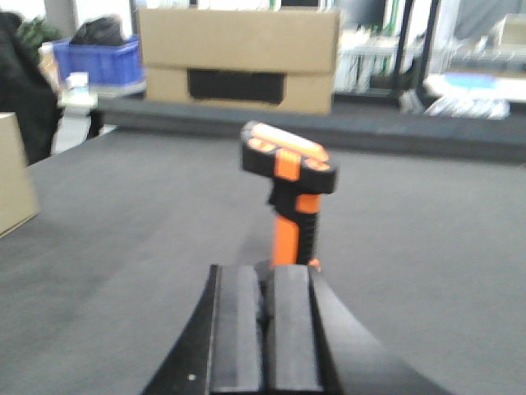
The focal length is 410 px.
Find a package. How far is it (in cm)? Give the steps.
Location: (252, 59)
Endpoints: (142, 50), (335, 63)
Span in the image = sqrt((335 - 142)^2 + (63 - 50)^2) = 193 px
Actual span: about 49.0 cm
Distance from the camera = focal length * actual span / span in the image = 410 * 49.0 / 193 = 104.1 cm
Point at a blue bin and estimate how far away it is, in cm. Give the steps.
Location: (116, 66)
Endpoints: (97, 45), (100, 84)
Span in the image = sqrt((100 - 97)^2 + (84 - 45)^2) = 39 px
Actual span: about 17.9 cm
Distance from the camera = focal length * actual span / span in the image = 410 * 17.9 / 39 = 188.2 cm
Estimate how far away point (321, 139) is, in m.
0.99
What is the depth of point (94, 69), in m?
1.89
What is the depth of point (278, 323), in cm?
9.0
